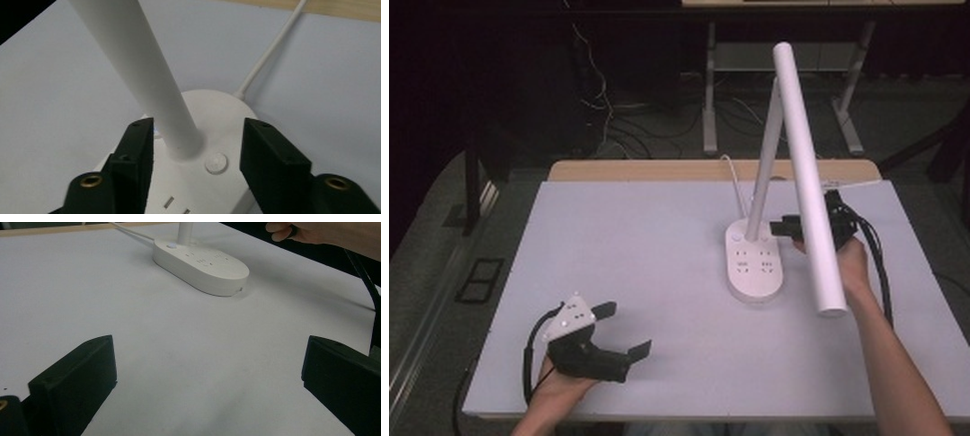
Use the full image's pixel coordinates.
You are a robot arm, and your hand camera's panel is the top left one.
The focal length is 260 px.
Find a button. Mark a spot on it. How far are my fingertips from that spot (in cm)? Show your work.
Where the fingertips would meet: pixel (192, 133), depth ≈ 11.2 cm
Button: pixel (216, 163), depth ≈ 16.0 cm
Ahead = object depth - fingertip depth = 16.0 - 11.2 = 4.8 cm
Right of the fingertips ≈ 1.8 cm
Down from the fingertips ≈ 2.1 cm
Total distance = √(ahead² + right² + down²) = √(4.8² + 1.8² + 2.1²) = 5.5 cm
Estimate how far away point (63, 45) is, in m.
0.38
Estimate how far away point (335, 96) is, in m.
0.19
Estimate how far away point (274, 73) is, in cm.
22.5
